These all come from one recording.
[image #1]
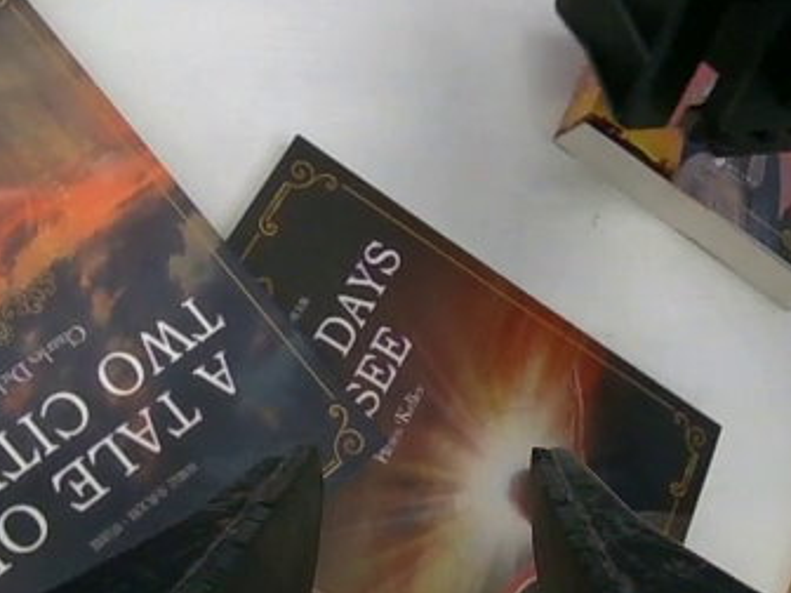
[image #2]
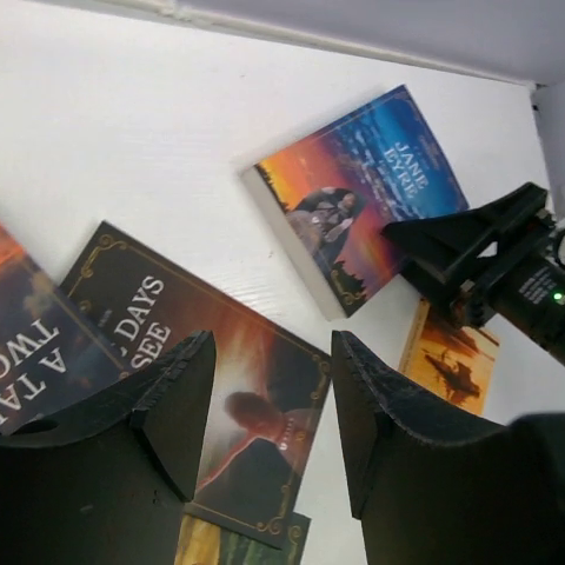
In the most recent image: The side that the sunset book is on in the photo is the right.
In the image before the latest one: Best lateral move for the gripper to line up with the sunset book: left.
